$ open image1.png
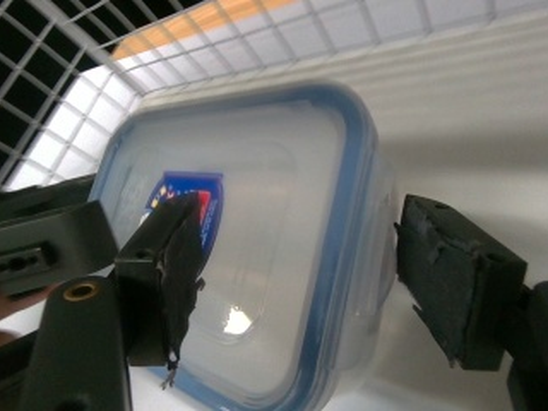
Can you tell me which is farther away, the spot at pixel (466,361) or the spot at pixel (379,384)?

The spot at pixel (379,384).

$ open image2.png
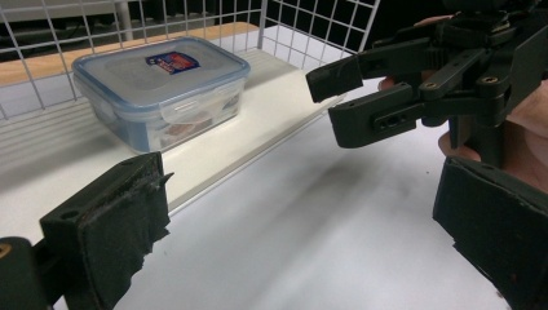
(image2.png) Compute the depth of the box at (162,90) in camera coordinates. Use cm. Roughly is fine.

20 cm.

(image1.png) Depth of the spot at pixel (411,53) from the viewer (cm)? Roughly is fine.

18 cm.

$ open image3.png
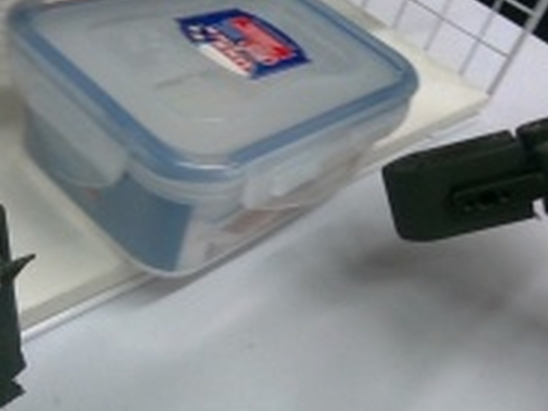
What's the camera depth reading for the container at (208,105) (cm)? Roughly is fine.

18 cm.

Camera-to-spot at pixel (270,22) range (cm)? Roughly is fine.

23 cm.

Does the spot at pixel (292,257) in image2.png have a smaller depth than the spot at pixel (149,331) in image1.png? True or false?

False.

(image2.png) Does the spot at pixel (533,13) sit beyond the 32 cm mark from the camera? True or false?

False.

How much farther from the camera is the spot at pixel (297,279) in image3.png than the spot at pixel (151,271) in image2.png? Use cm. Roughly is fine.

6 cm.

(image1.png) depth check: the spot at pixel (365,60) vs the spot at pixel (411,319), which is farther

The spot at pixel (365,60).

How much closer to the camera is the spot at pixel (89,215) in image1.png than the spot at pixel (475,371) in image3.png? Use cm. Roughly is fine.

12 cm.

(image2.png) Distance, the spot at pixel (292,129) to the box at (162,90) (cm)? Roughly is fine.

14 cm.

